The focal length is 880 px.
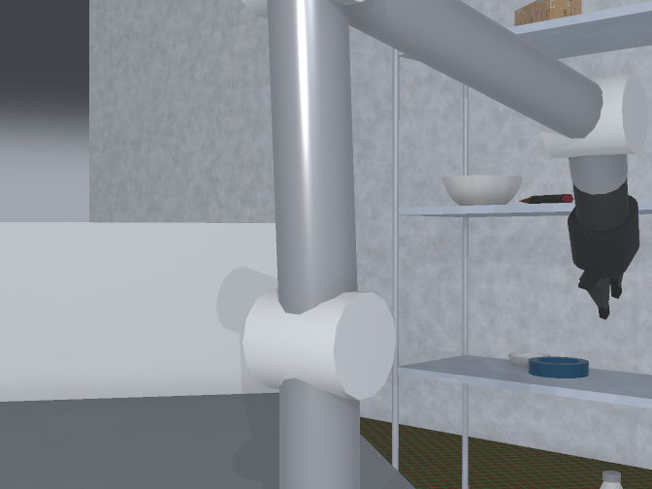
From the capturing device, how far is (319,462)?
52.0 cm

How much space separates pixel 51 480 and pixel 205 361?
1.471ft

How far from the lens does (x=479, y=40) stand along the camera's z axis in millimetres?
603

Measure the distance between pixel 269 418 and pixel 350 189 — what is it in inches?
24.01

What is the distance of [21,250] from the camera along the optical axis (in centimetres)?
119.7

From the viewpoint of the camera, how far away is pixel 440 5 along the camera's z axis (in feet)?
1.889

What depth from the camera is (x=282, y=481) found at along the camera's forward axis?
534 mm

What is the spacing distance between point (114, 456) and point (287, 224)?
0.474 meters

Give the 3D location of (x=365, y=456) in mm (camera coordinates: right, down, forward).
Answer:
(40, 214, 892)

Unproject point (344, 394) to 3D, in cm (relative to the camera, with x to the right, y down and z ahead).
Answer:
(1.1, 8.7, 51.2)

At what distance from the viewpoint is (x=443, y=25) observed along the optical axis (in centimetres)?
57.9

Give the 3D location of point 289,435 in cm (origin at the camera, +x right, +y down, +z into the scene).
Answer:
(-2.2, 11.4, 52.8)

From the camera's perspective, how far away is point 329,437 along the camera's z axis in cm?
52.0

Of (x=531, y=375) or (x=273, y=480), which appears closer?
(x=273, y=480)

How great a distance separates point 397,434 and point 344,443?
117.9 centimetres

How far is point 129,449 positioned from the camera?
3.024 ft

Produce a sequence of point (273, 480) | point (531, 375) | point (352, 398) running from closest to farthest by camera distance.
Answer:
1. point (352, 398)
2. point (273, 480)
3. point (531, 375)

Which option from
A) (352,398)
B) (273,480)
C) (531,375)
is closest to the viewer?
(352,398)

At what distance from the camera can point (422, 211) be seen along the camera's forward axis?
1631 millimetres

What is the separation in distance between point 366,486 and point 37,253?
0.630m

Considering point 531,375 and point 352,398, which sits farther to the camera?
point 531,375

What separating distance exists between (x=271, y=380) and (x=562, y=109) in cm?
31.8
